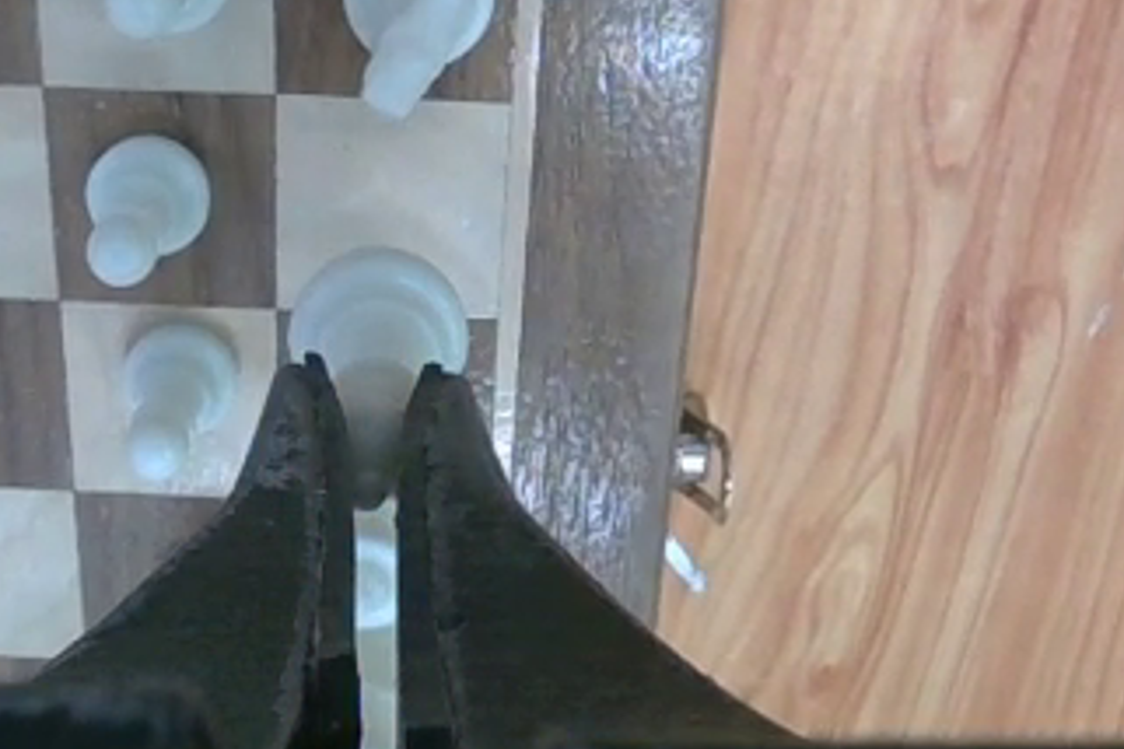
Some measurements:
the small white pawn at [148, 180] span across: 1.5 cm
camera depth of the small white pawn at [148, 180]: 19.4 cm
